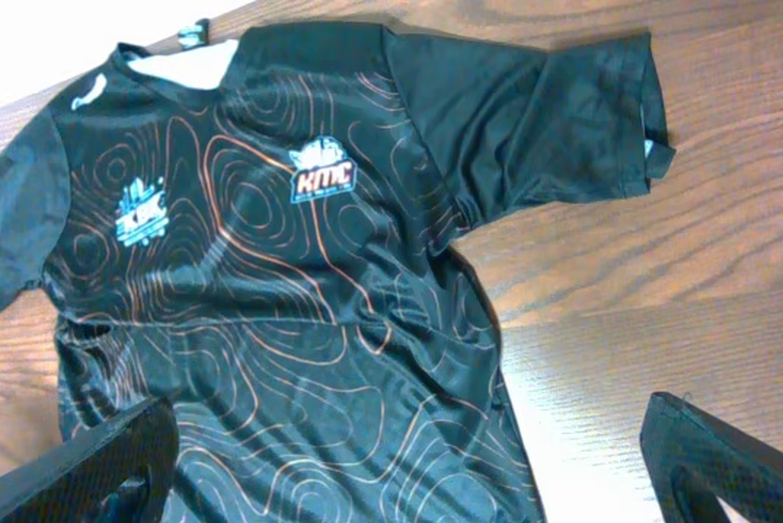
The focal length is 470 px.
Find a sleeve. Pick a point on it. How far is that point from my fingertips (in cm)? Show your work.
Where the fingertips would meet: at (405, 433), depth ~ 9.5 cm
Sleeve: at (542, 123), depth ~ 37.1 cm
Ahead = object depth - fingertip depth = 37.1 - 9.5 = 27.6 cm
Right of the fingertips ~ 10.7 cm
Down from the fingertips ~ -14.2 cm
Straight-line distance = sqrt(ahead**2 + right**2 + down**2) = sqrt(27.6**2 + 10.7**2 + (-14.2)**2) = 32.8 cm
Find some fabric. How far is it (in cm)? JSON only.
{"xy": [256, 281], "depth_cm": 46.3}
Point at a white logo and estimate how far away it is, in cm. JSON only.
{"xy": [82, 101], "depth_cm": 52.6}
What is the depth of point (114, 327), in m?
0.520
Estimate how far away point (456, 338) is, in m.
0.395
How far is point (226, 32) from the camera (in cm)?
47.2
